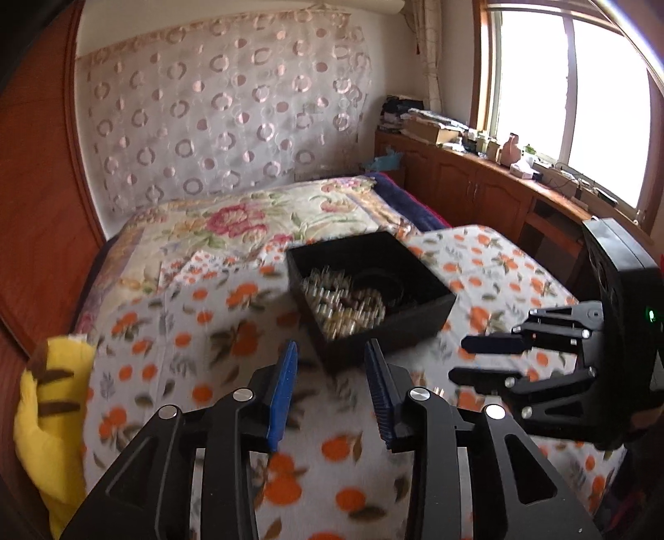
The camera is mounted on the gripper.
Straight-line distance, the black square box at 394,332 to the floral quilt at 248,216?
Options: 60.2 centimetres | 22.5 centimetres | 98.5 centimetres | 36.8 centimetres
98.5 centimetres
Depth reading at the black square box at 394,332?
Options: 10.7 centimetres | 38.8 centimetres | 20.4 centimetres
20.4 centimetres
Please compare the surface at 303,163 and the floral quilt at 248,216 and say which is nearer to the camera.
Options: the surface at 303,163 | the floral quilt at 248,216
the floral quilt at 248,216
